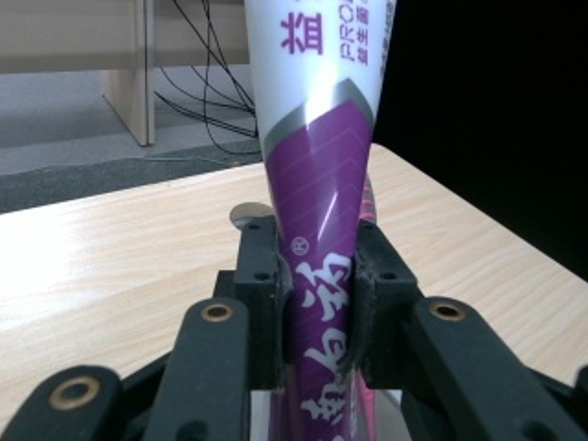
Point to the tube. 318,228
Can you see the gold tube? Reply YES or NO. NO
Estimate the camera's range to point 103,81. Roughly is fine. 1.86 m
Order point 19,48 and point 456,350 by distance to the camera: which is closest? point 456,350
